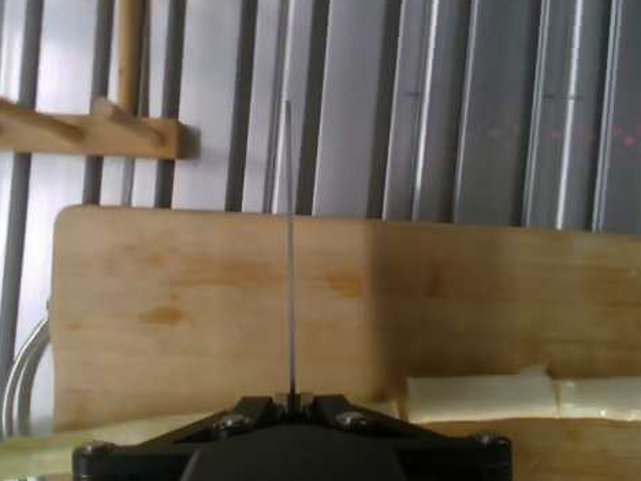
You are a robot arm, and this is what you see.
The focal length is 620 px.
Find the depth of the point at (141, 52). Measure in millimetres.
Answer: I'd estimate 342 mm.
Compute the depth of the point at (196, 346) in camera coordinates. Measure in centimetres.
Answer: Estimated at 32.9 cm.
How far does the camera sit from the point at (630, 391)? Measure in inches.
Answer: Looks like 12.9 in.
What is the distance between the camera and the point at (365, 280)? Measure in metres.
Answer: Roughly 0.332 m from the viewpoint.
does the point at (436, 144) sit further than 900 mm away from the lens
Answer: nope
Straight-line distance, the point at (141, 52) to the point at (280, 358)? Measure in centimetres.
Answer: roughly 18.6 cm
